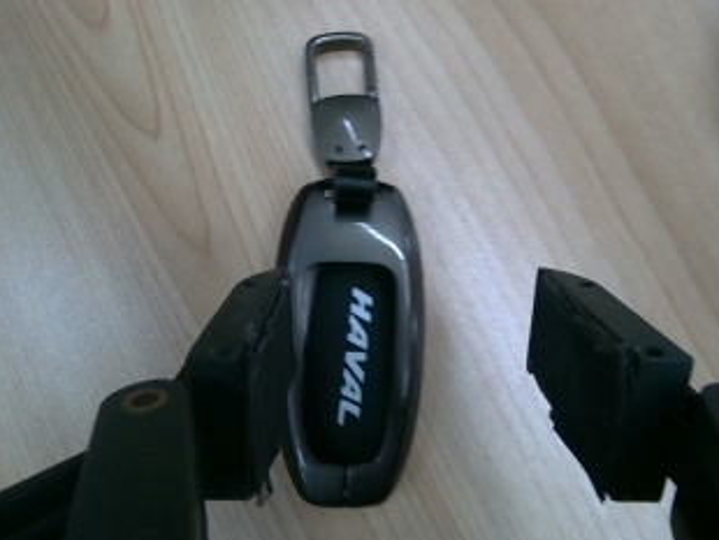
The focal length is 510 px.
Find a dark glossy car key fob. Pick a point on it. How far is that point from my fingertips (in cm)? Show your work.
Where the fingertips would meet: at (410, 307), depth: about 11.2 cm
Dark glossy car key fob: at (349, 249), depth: about 13.3 cm
Forward = object depth - fingertip depth = 13.3 - 11.2 = 2.1 cm
Right of the fingertips: about -1.4 cm
Down from the fingertips: about -1.4 cm
Total distance = sqrt(forward^2 + right^2 + down^2) = sqrt(2.1^2 + (-1.4)^2 + (-1.4)^2) = 2.9 cm
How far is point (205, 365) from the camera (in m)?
0.07
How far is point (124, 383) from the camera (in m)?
0.15
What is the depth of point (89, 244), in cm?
15.0
